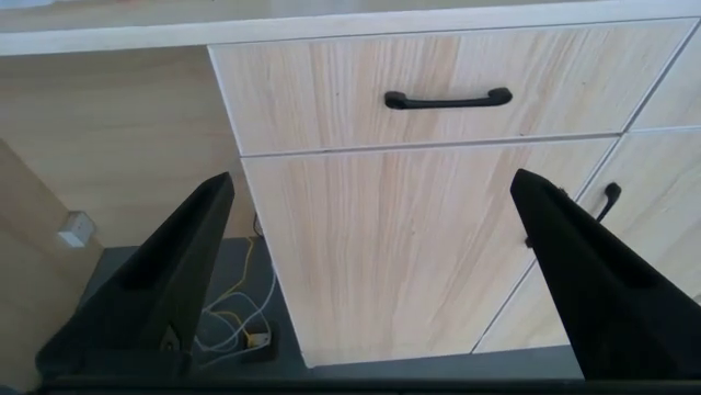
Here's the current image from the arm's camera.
Would you say the drawers at <329, 103> lies more than 82 centimetres from where the camera is? Return a boolean. Not visible? Then just say "NOT_FOUND". False.
